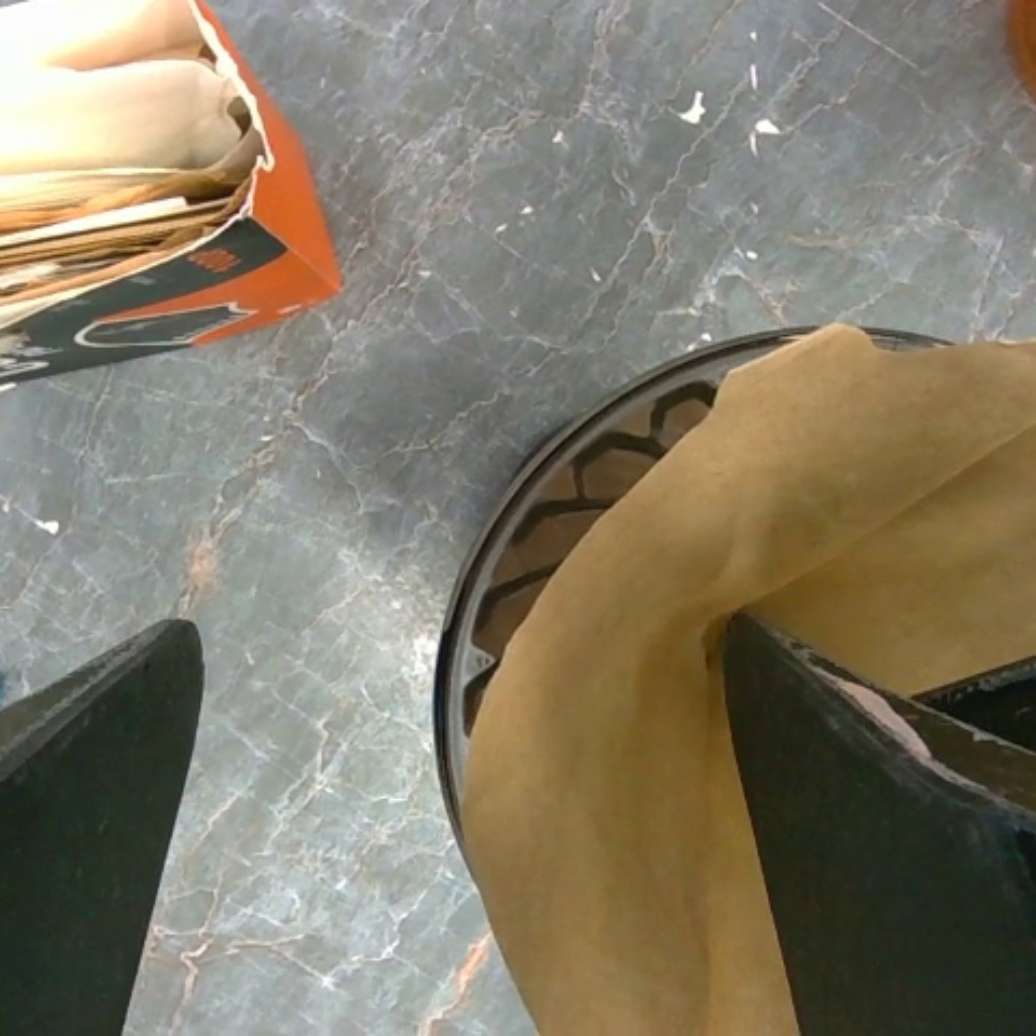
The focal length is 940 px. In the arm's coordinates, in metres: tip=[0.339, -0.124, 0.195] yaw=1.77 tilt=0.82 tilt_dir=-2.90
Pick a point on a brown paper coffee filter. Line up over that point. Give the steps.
Brown paper coffee filter: pixel (847, 491)
Spot straight below the gripper: (489, 539)
Gap right in the image ~ 0.051 m
Gap up in the image ~ 0.023 m
Image right, in the arm's axes = (cos(yaw), sin(yaw)) = (cos(1.77), sin(1.77)) = (-0.198, 0.980)
Image up, in the arm's axes = (-sin(yaw), cos(yaw)) = (-0.980, -0.198)
Move = gap right * image right + gap up * image up = 0.051 * (-0.198, 0.980) + 0.023 * (-0.980, -0.198) = (-0.033, 0.045) m
Goal = tip + move = (0.339, -0.124) + (-0.033, 0.045) = (0.306, -0.079) m
Length of the move = sqrt((-0.033)**2 + 0.045**2) = 0.056 m
Already lined up (within 0.02 m)? 0.056 >= 0.02, so no
